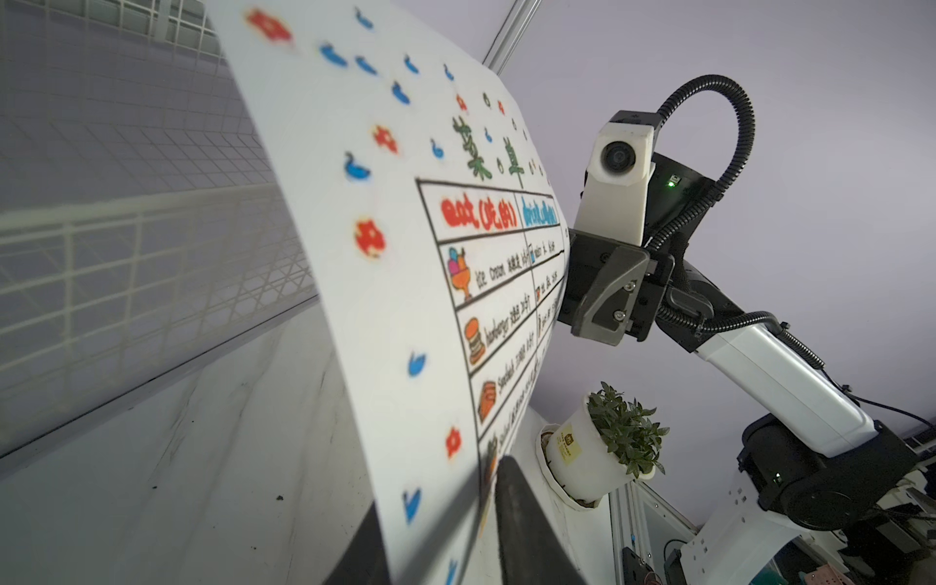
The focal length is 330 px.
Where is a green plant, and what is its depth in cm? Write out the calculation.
Pixel: (632, 435)
Edges: (608, 451), (653, 408)
Span in pixels = sqrt((653 - 608)^2 + (451 - 408)^2) = 62 px
Real span: about 11.6 cm
Depth = focal length * real span / span in pixels = 330 * 11.6 / 62 = 61.7 cm
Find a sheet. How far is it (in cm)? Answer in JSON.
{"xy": [398, 141], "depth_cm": 6.6}
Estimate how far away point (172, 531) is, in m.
0.32
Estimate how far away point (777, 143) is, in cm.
54.2
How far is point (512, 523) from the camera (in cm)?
6.9
